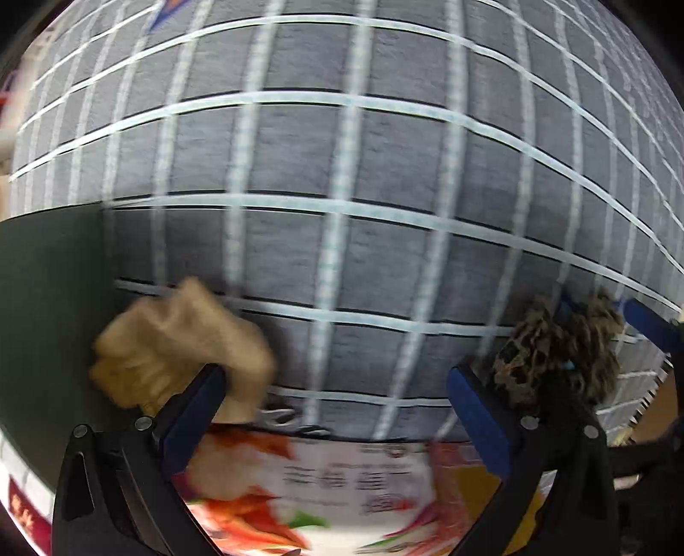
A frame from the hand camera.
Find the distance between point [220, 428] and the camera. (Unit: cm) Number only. 13.4
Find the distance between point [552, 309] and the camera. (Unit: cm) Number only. 9.6
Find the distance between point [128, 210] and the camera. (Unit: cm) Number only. 8.8
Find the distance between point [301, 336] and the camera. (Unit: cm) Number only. 10.5
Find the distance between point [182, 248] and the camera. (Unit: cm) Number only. 9.3
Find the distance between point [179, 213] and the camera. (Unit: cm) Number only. 8.9
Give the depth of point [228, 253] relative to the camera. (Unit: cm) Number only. 9.3
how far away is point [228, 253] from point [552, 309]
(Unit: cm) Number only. 14.9
